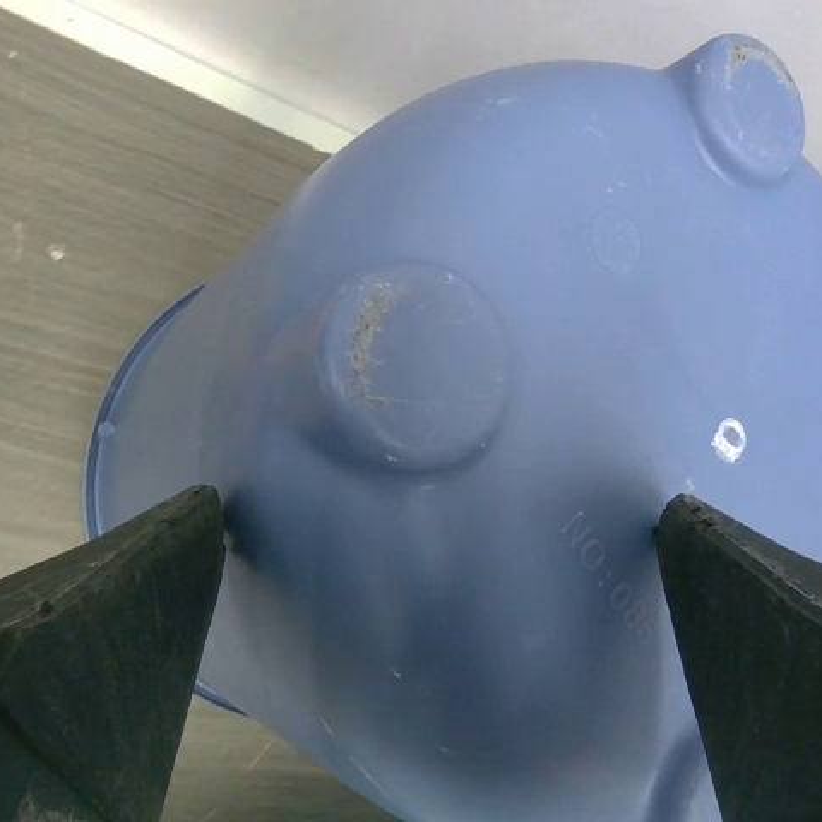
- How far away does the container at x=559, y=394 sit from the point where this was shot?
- About 138 millimeters.
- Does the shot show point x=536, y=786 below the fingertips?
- Yes.
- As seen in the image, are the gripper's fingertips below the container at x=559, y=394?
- Yes.
